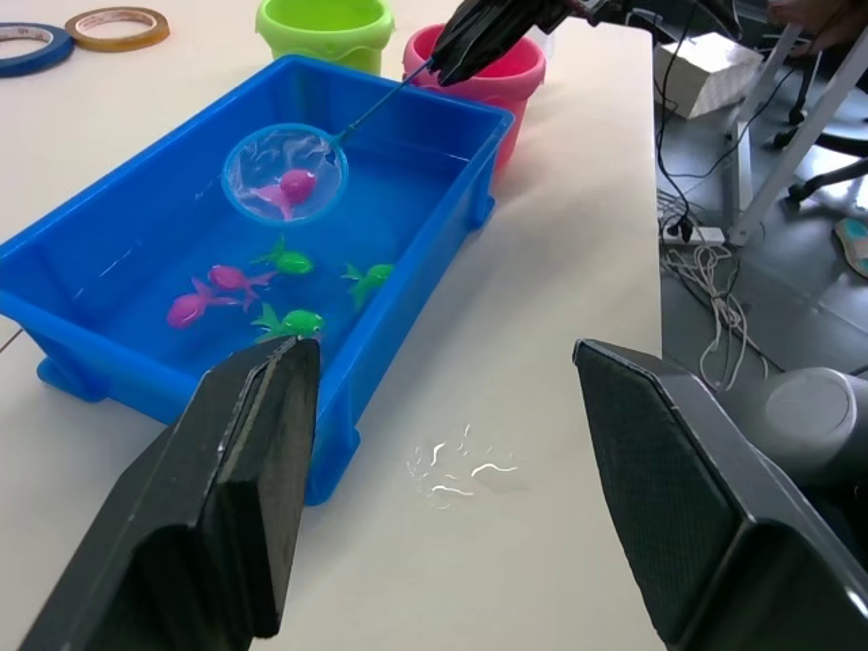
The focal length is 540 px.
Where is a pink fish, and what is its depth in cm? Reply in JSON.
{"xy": [187, 308], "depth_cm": 31.4}
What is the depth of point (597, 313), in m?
0.38
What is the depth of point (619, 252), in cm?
42.0
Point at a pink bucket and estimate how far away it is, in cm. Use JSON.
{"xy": [510, 80], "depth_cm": 38.2}
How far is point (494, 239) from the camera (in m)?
0.41
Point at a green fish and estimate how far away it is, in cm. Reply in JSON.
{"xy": [303, 324], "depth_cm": 31.3}
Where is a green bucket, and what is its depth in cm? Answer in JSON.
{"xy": [345, 33], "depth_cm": 41.2}
